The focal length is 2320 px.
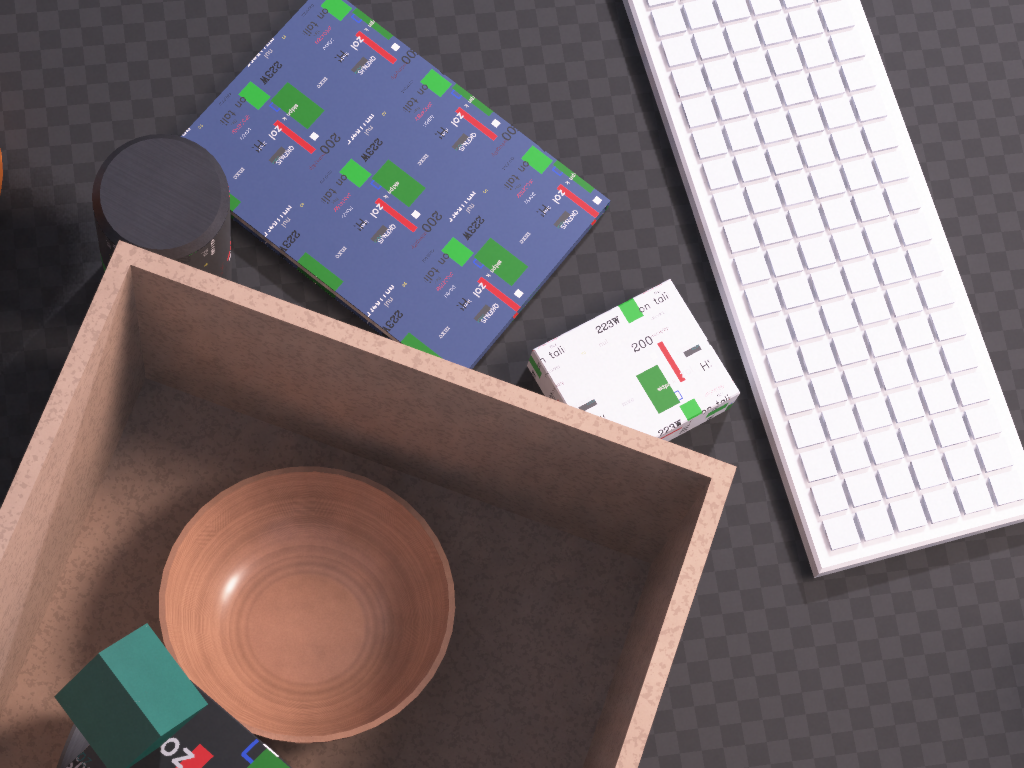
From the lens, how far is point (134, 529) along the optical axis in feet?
3.894

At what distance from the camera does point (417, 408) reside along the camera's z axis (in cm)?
110.5

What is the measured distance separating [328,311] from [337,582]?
150 mm

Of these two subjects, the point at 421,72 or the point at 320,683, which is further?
the point at 421,72

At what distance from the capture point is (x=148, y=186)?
1.118m

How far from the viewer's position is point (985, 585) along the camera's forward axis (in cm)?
123.0

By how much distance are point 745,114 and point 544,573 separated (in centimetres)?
28.3

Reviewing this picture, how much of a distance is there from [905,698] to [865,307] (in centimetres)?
21.1

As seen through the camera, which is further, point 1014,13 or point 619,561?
point 1014,13

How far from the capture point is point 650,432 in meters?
1.206

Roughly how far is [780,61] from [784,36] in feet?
0.052

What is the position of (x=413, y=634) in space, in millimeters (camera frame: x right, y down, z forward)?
(-49, 126, 1164)

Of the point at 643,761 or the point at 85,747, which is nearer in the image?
the point at 85,747

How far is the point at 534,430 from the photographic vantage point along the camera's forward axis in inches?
42.37

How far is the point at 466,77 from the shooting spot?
128.9cm

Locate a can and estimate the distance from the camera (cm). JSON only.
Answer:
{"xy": [165, 203], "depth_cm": 111.6}

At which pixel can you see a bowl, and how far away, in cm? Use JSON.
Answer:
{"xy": [308, 603], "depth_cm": 117.8}

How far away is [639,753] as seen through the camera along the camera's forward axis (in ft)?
3.315

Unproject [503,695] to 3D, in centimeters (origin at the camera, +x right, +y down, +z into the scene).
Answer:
(-0.4, 15.9, 118.1)
